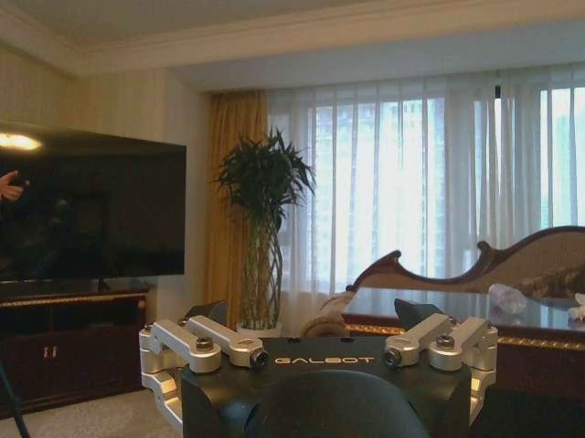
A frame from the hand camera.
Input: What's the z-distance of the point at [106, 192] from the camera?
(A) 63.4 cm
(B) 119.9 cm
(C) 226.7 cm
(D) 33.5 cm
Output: (C) 226.7 cm
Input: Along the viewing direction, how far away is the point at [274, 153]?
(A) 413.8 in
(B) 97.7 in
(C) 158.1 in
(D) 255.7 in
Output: (B) 97.7 in
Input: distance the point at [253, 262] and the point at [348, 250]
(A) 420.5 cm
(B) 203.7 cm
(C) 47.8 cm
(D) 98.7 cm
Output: (D) 98.7 cm
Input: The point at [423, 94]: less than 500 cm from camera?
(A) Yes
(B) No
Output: (A) Yes
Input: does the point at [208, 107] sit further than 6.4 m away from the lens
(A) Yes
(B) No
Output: (B) No
